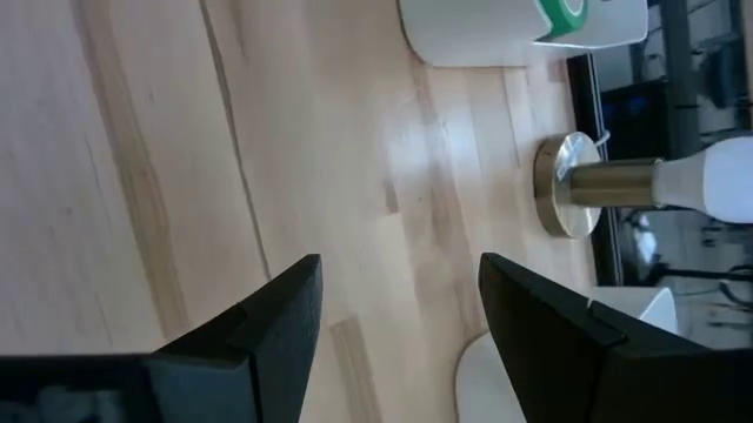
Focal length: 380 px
How much farther forward along the gripper's axis is the green tape roll seen at [568, 19] than the fingertips? Measure in metres. Roughly is fine. around 0.20 meters
To get my fingers lined up with the green tape roll seen at [568, 19], which way and how far do I move sideways? Measure in metres. Roughly is fine. right: 0.13 meters
How far up or down in the gripper frame must the TCP shift to be aligned with the green tape roll seen at [568, 19]? Measure in metres. Roughly is fine. up: 0.09 meters
